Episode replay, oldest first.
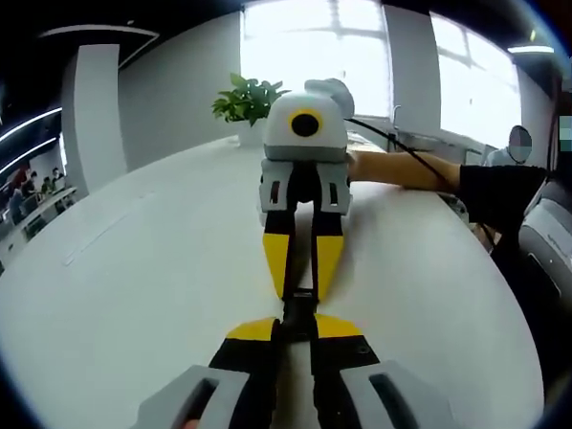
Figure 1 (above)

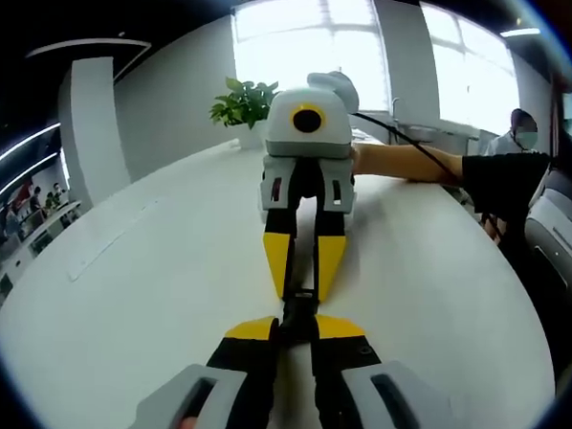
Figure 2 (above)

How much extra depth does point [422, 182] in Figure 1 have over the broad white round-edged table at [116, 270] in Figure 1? 6 in
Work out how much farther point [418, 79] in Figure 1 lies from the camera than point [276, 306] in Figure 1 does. 56 in
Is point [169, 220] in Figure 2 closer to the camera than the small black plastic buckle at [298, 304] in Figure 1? No
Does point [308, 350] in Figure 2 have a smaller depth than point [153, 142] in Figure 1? Yes
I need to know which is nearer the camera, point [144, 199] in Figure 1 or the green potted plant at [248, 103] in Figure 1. Point [144, 199] in Figure 1
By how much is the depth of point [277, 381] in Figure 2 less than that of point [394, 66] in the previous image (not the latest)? 58 in
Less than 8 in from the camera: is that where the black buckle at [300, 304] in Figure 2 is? Yes
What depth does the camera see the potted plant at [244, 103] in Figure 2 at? 31 in
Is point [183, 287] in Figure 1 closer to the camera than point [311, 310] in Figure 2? No
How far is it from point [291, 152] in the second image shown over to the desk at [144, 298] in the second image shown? 8 in
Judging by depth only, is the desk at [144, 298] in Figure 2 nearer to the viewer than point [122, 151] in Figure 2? Yes
